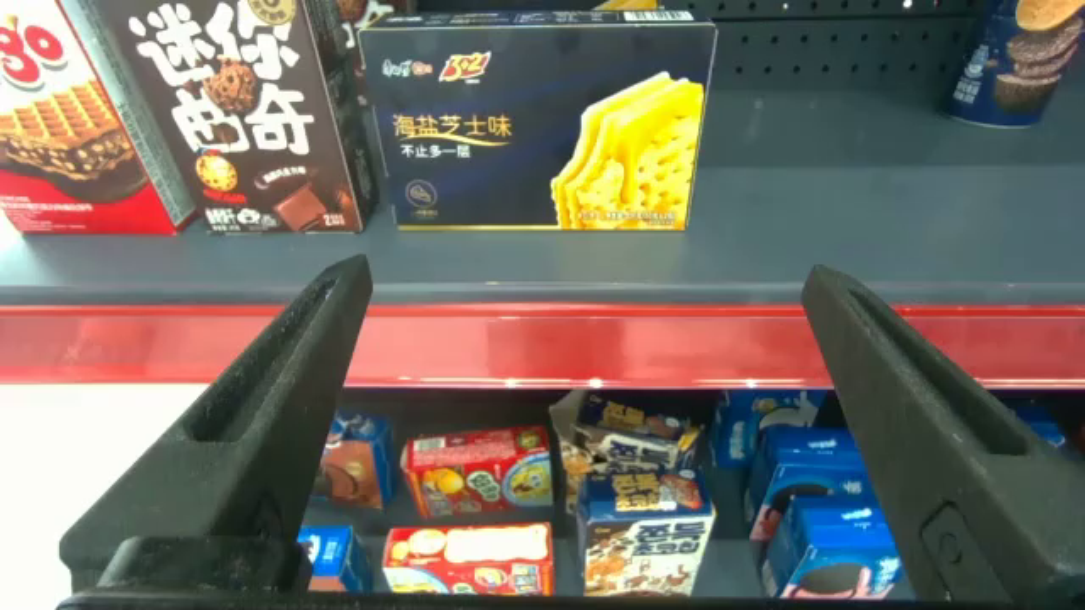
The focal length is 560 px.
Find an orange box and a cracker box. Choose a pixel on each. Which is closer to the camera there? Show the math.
Orange box: at (472, 471), depth ≈ 55.9 cm
Cracker box: at (487, 560), depth ≈ 49.3 cm
Compare the depths: 49.3 < 55.9
Closer to the camera: cracker box
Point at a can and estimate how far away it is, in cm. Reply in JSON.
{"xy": [1023, 49], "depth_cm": 38.5}
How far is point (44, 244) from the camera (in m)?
0.30
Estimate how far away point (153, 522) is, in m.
0.07
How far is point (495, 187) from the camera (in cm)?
29.2
